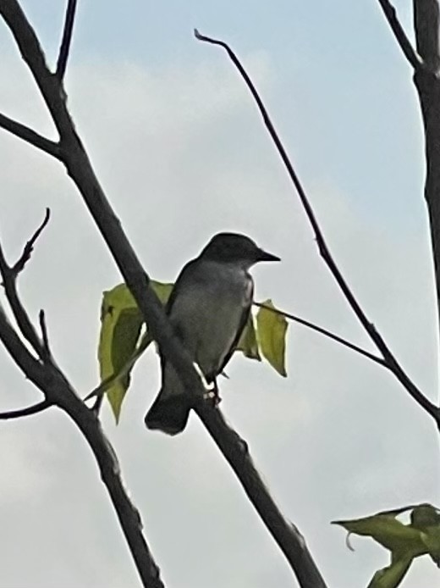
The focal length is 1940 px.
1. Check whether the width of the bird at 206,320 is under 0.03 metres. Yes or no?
no
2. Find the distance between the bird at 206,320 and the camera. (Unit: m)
about 1.59 metres
